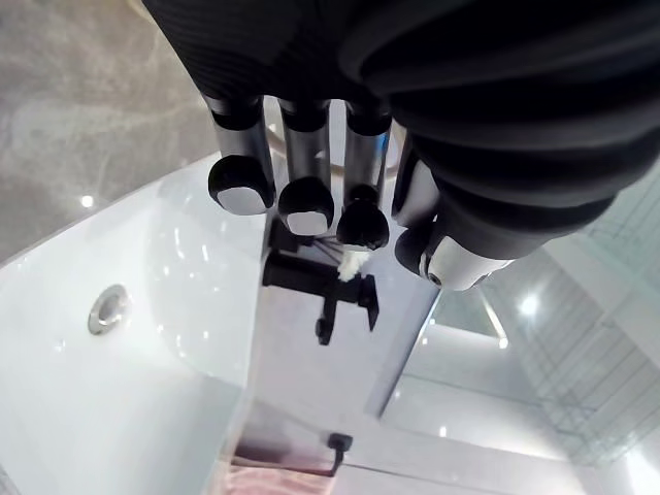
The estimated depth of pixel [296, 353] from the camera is 0.630 m.
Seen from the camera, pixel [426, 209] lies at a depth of 0.096 m.
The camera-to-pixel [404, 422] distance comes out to 0.711 m.
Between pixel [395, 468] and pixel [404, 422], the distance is 0.177 m.
